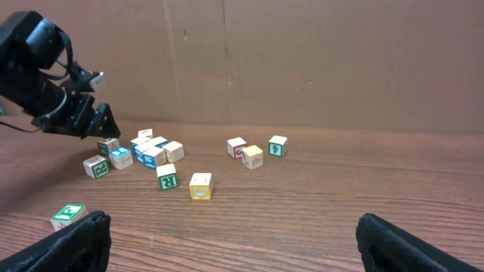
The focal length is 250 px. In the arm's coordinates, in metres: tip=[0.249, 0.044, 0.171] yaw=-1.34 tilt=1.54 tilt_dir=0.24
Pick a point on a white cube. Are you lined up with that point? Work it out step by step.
White cube: at (119, 156)
Spot straight below the gripper: below the picture
Offset right in the picture ≈ -0.239 m
Offset up in the picture ≈ 0.328 m
Picture right, in the arm's axes = (cos(yaw), sin(yaw)) = (cos(-1.34), sin(-1.34)) = (0.229, -0.973)
Picture up, in the arm's axes = (-sin(yaw), cos(yaw)) = (0.973, 0.229)
Move = offset right × picture right + offset up × picture up = -0.239 × (0.229, -0.973) + 0.328 × (0.973, 0.229) = (0.264, 0.308) m
Target = tip + move = (0.249, 0.044) + (0.264, 0.308) = (0.513, 0.352) m
Distance to move = √(0.264² + 0.308²) = 0.406 m
Lined up (within 0.02 m)? 0.406 ≥ 0.02, so no
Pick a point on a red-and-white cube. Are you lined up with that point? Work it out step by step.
Red-and-white cube: at (236, 143)
Spot straight below the gripper: below the picture
Offset right in the picture ≈ -0.017 m
Offset up in the picture ≈ 0.354 m
Picture right, in the arm's axes = (cos(yaw), sin(yaw)) = (cos(-1.34), sin(-1.34)) = (0.229, -0.973)
Picture up, in the arm's axes = (-sin(yaw), cos(yaw)) = (0.973, 0.229)
Move = offset right × picture right + offset up × picture up = -0.017 × (0.229, -0.973) + 0.354 × (0.973, 0.229) = (0.341, 0.098) m
Target = tip + move = (0.249, 0.044) + (0.341, 0.098) = (0.590, 0.142) m
Distance to move = √(0.341² + 0.098²) = 0.355 m
Lined up (within 0.02 m)? 0.355 ≥ 0.02, so no
